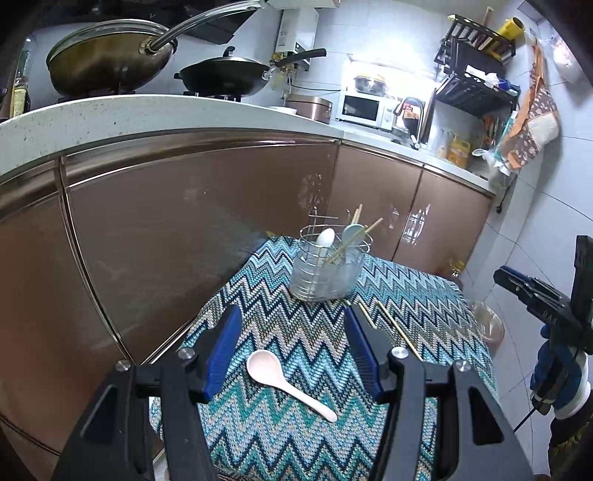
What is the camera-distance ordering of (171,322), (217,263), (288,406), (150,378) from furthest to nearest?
(217,263) > (171,322) > (288,406) > (150,378)

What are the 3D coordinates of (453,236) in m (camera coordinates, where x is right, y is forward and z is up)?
(0.876, 1.023, 0.070)

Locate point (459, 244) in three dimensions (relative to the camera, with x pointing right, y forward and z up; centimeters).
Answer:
(92.4, 102.3, 2.5)

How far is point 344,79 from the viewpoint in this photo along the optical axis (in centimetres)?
133.2

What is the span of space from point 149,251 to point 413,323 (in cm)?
49.5

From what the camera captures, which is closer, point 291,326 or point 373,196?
point 291,326

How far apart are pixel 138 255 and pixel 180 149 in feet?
0.483

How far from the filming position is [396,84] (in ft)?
4.031

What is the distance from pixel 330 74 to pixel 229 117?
1.581 m

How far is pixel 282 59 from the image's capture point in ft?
1.704

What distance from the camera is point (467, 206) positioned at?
3.034ft

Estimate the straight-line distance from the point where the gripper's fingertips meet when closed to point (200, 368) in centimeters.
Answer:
6.9

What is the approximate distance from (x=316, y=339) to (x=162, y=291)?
261 millimetres

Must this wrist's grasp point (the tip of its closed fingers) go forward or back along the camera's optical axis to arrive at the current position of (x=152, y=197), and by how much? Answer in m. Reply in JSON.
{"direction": "forward", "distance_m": 0.106}

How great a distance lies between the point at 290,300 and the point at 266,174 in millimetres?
281

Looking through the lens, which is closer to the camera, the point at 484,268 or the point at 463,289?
the point at 484,268

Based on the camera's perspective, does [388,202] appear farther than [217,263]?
Yes

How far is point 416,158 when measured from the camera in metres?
0.951

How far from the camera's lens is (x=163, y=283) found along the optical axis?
11.84 inches

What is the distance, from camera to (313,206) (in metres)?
0.973

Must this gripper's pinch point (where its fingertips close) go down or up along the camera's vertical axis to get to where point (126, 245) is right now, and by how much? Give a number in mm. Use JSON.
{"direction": "up", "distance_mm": 39}

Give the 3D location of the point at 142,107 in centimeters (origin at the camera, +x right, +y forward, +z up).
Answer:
(-15.7, 16.4, 14.9)

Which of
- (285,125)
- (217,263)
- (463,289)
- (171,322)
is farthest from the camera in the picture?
(463,289)

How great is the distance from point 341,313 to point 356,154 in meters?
0.921

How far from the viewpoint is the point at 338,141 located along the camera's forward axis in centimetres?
103.0

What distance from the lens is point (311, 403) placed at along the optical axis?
0.817ft

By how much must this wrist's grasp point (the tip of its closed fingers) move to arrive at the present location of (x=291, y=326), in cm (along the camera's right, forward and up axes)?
(-0.3, 25.0, -9.9)
